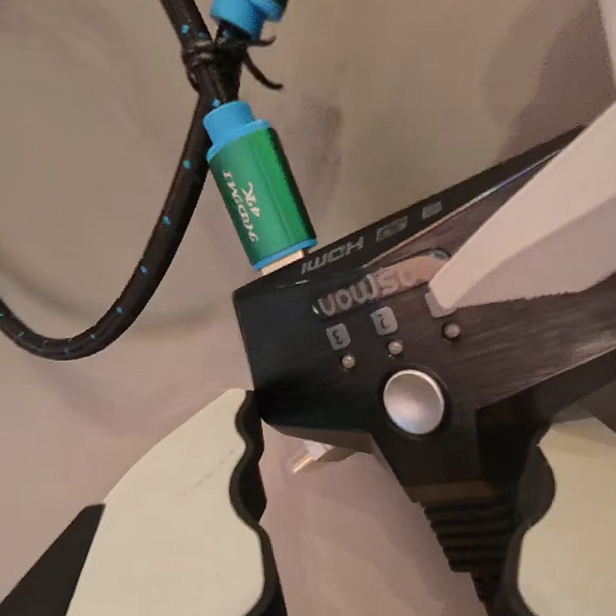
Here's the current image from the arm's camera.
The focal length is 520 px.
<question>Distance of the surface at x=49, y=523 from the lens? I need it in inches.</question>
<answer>about 8 inches</answer>
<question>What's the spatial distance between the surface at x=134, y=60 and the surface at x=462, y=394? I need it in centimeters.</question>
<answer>about 15 centimeters</answer>
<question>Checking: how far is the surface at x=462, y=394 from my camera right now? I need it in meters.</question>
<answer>about 0.10 meters</answer>
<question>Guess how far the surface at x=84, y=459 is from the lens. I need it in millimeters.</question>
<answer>about 208 millimeters</answer>
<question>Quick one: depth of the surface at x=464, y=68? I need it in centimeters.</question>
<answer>about 16 centimeters</answer>
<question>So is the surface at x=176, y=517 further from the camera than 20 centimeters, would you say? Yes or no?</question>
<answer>no</answer>
